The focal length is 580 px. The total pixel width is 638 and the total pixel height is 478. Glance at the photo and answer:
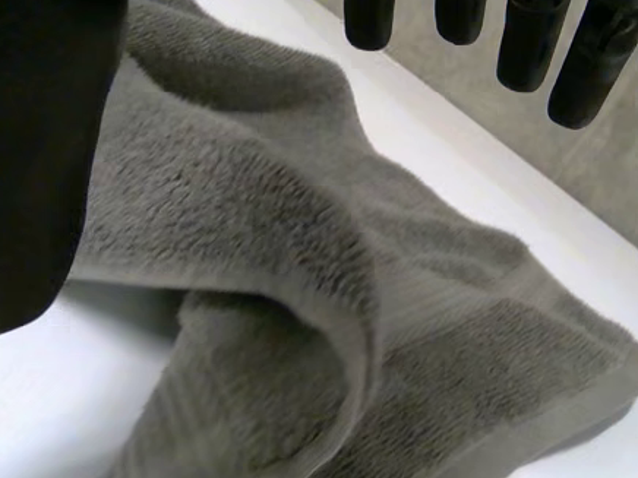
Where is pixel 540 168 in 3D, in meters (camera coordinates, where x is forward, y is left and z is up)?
(0.700, -0.273, 0.087)

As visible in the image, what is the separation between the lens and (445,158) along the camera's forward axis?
0.561m

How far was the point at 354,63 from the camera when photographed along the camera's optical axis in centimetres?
70.8

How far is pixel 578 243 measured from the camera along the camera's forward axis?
542mm

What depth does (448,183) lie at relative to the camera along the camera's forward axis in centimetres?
50.2

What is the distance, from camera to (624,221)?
2.077ft

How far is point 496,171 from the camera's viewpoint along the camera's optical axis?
0.609m

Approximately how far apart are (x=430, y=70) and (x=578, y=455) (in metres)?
0.626

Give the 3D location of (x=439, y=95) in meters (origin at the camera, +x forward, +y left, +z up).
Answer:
(0.790, -0.166, 0.197)

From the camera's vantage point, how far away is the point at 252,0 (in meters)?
0.733

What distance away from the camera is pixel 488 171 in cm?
59.3

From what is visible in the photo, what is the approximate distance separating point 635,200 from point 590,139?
88mm

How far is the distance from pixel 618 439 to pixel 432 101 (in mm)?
511

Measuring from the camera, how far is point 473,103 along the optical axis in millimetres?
762

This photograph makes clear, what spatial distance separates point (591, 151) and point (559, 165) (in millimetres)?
41

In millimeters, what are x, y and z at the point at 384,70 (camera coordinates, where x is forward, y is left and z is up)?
(749, -85, 218)
